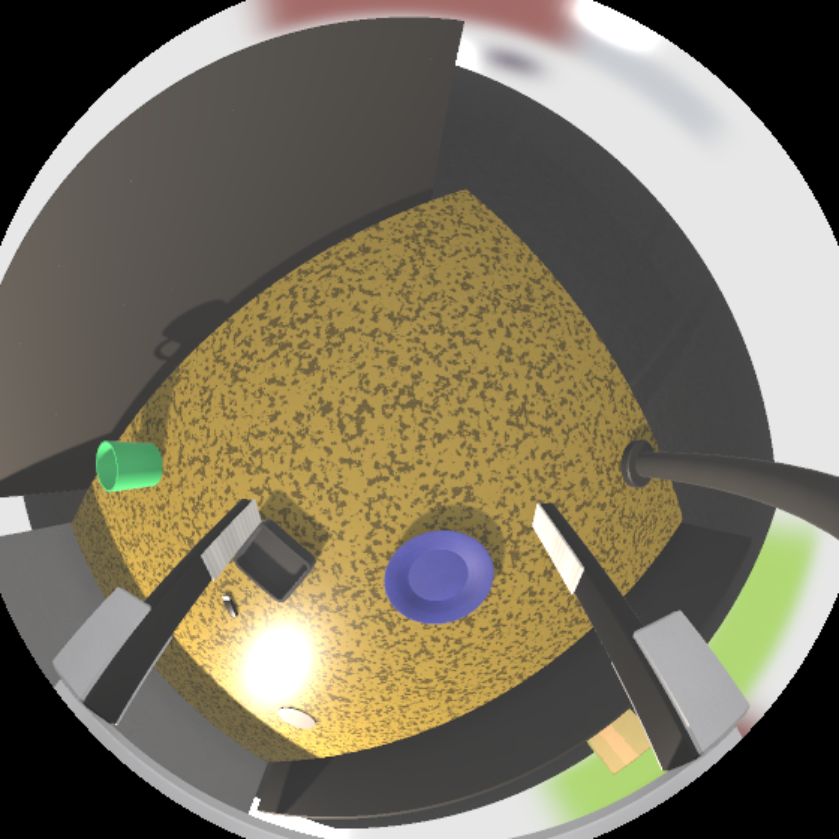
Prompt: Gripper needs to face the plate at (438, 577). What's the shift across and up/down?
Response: Right 3.9 cm, down 26.1 cm.

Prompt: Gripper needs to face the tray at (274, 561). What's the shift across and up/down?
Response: Left 21.0 cm, down 24.0 cm.

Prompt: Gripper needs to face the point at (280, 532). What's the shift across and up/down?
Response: Left 18.9 cm, down 18.8 cm.

